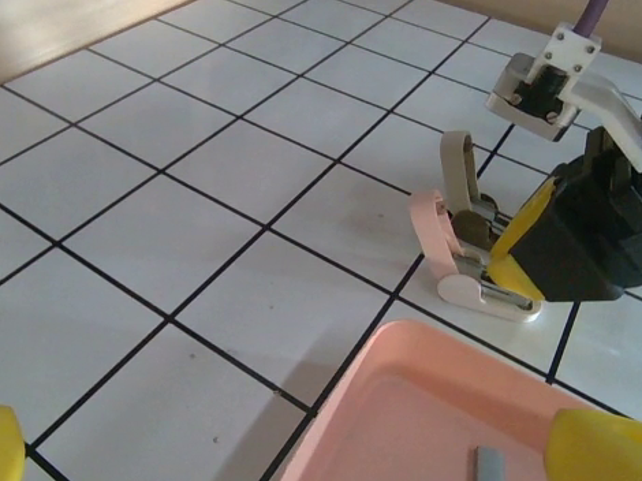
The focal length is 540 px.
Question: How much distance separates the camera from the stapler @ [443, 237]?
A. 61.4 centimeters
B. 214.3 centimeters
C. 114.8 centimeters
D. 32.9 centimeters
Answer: D

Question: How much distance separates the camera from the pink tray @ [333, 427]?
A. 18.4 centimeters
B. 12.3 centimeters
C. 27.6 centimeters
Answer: C

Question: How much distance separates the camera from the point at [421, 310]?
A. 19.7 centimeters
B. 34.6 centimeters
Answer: B

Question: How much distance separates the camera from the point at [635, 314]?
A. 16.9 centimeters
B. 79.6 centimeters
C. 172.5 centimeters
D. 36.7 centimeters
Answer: D

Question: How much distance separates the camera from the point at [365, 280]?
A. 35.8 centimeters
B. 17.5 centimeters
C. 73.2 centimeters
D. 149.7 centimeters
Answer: A

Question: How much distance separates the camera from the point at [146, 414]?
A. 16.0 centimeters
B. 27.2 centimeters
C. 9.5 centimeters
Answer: B

